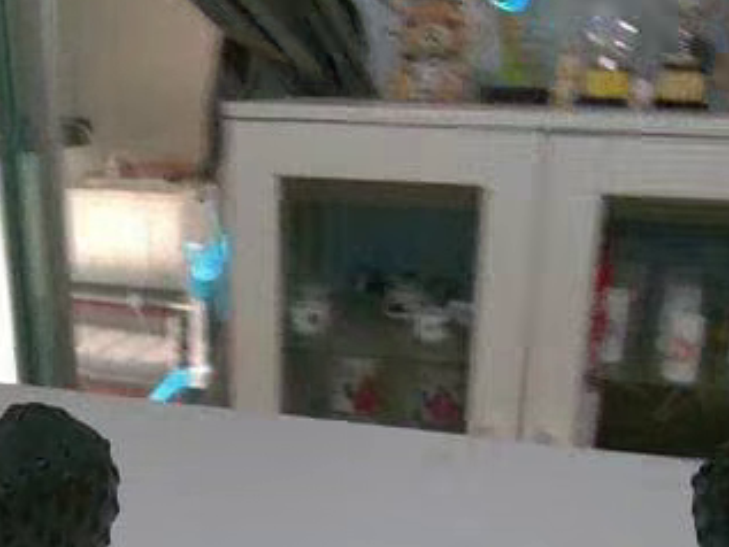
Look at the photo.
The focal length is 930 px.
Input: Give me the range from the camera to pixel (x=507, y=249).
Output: Pixel (x=507, y=249) sits 96.8 centimetres from the camera.
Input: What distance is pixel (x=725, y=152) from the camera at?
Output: Measured from the camera, pixel (x=725, y=152) is 90.3 centimetres away.
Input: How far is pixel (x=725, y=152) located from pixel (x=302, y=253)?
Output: As the crow flies, pixel (x=725, y=152) to pixel (x=302, y=253) is 44.4 centimetres.
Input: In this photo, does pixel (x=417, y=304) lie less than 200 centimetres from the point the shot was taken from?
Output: Yes.
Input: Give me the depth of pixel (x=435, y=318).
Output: The scene depth at pixel (x=435, y=318) is 102.3 centimetres.
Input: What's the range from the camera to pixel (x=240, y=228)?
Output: The distance between the lens and pixel (x=240, y=228) is 102.0 centimetres.
